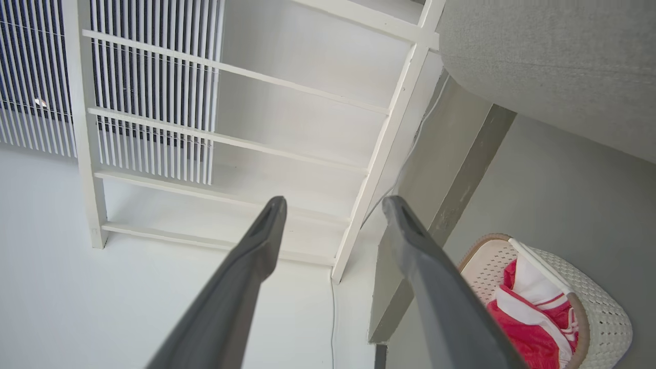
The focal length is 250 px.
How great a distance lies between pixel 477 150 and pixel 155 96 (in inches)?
35.12

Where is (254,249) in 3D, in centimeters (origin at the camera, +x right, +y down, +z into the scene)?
(-2.4, 2.2, 8.1)

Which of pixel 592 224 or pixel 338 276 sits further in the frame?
pixel 338 276

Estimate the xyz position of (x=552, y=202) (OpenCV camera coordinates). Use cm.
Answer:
(42.6, 4.0, 46.7)

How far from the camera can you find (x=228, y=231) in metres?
0.935

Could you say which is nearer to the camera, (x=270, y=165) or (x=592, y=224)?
(x=592, y=224)

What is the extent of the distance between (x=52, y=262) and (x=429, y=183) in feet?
4.210

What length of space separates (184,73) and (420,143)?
778mm

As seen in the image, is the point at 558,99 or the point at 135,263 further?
the point at 135,263

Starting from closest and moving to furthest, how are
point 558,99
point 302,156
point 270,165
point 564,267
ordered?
point 558,99 → point 564,267 → point 302,156 → point 270,165

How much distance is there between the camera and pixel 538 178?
1.654 ft

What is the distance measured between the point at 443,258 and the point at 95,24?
0.915m

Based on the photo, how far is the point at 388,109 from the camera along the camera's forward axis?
0.718 m

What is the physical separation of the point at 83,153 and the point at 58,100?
0.316 meters

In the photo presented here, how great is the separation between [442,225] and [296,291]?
56.8 cm

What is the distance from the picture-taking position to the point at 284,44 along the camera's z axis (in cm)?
85.2

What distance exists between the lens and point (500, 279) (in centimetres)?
48.8

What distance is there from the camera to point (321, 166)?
3.378 ft

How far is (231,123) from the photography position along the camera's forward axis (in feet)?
3.103

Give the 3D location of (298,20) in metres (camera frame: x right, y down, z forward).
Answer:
(-0.102, -0.535, 0.822)

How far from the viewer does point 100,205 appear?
803 mm

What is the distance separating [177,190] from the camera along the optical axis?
2.656 ft

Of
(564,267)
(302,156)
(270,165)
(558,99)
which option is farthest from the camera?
(270,165)
